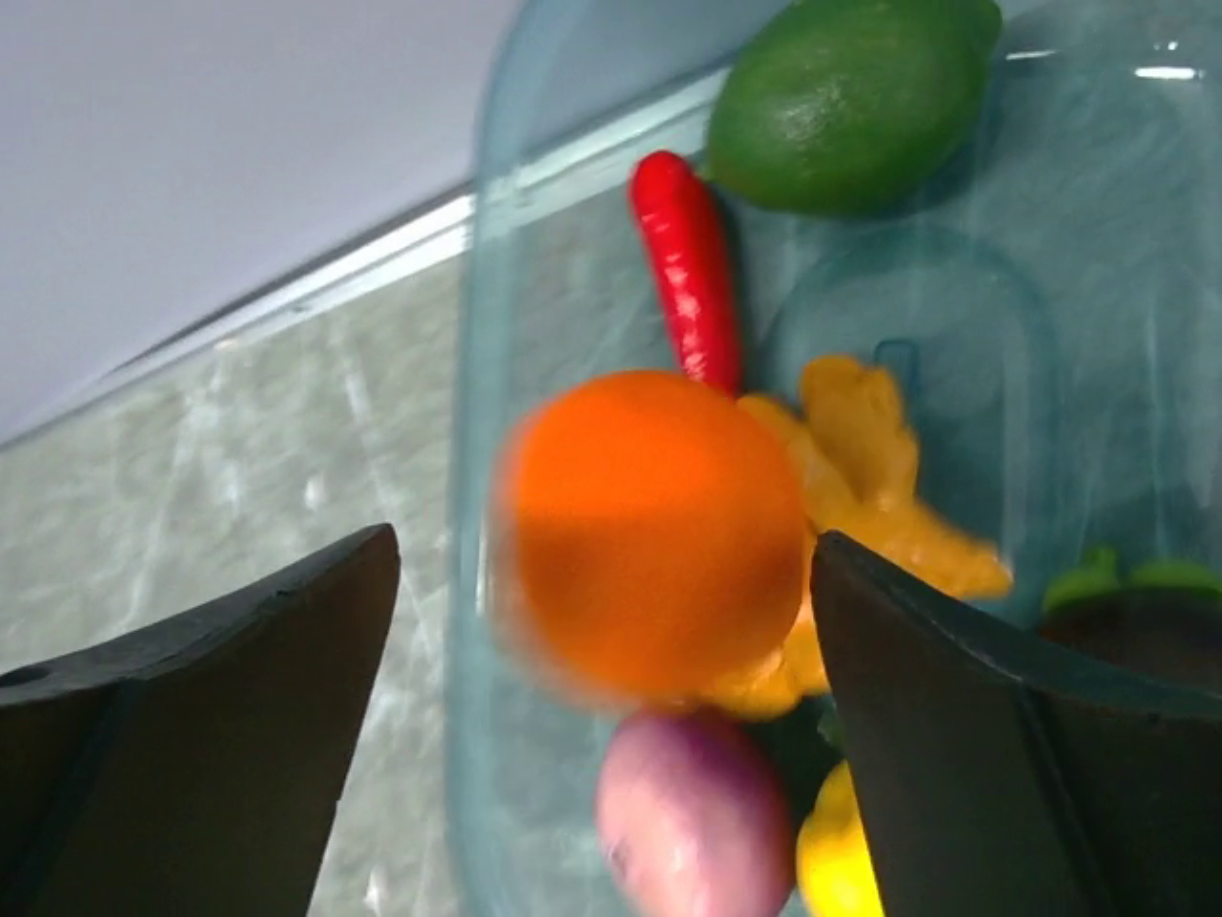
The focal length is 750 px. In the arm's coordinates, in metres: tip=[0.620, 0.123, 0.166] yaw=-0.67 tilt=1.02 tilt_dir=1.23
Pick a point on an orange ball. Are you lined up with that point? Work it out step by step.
Orange ball: at (652, 516)
Spot straight below the gripper: (599, 547)
Offset right in the picture: about 0.013 m
Offset up in the picture: about 0.006 m
Picture right, in the arm's axes = (cos(yaw), sin(yaw)) = (cos(-0.67), sin(-0.67)) = (0.784, -0.621)
Picture up, in the arm's axes = (-sin(yaw), cos(yaw)) = (0.621, 0.784)
Move = offset right * picture right + offset up * picture up = 0.013 * (0.784, -0.621) + 0.006 * (0.621, 0.784) = (0.014, -0.003) m
New position = tip + move = (0.620, 0.123) + (0.014, -0.003) = (0.634, 0.120) m
Length of the move = sqrt(0.014^2 + (-0.003)^2) = 0.014 m
Lined up (within 0.02 m)? 0.014 < 0.02, so yes
